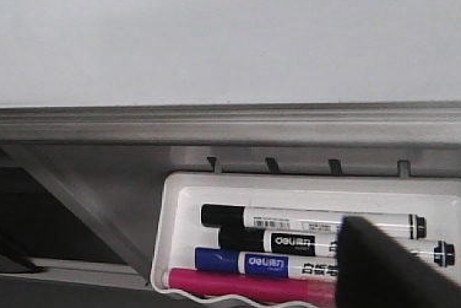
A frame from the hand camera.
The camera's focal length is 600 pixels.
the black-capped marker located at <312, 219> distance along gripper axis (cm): 25
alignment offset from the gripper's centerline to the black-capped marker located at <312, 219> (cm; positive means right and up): 11, -14
